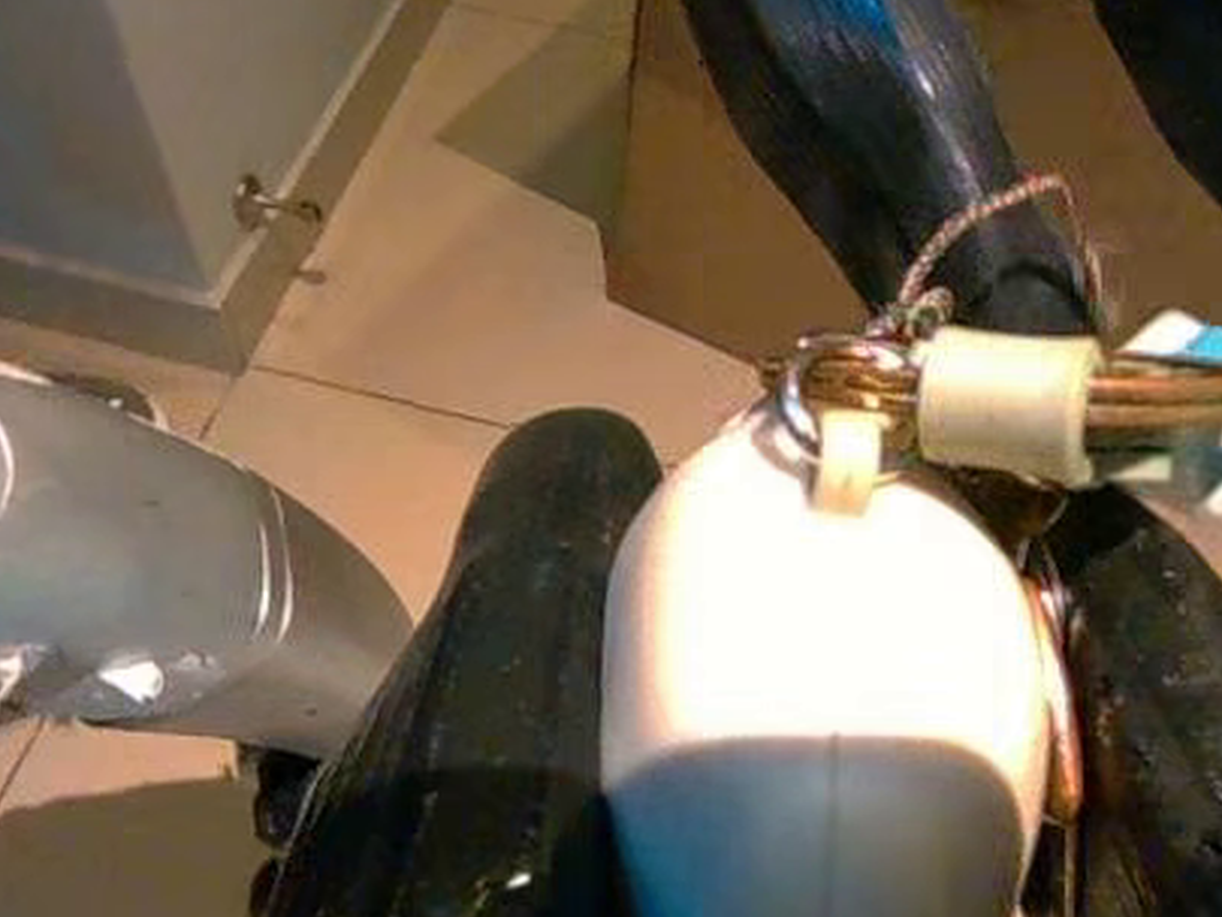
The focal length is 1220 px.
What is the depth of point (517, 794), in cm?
6.0
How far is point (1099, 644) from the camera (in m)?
0.069
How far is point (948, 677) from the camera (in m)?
0.064
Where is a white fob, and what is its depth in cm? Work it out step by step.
Pixel: (828, 737)
Edge pixels: (604, 763), (1045, 763)
Span in pixels = 1045 - 604 = 441 px
Physical span ~ 2.4 cm
Distance = focal length * physical span / span in pixels = 1220 * 2.4 / 441 = 6.6 cm
